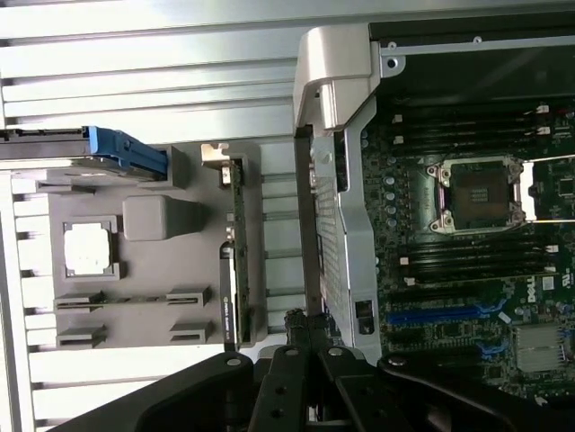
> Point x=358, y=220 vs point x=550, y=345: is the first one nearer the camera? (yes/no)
Yes
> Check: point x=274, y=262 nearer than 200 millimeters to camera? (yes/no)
No
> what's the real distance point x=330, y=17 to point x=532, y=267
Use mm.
326 millimeters
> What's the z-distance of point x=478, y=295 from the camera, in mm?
356 millimeters
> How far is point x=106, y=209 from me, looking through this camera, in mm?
363 millimeters
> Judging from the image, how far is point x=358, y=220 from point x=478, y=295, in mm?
225 millimeters
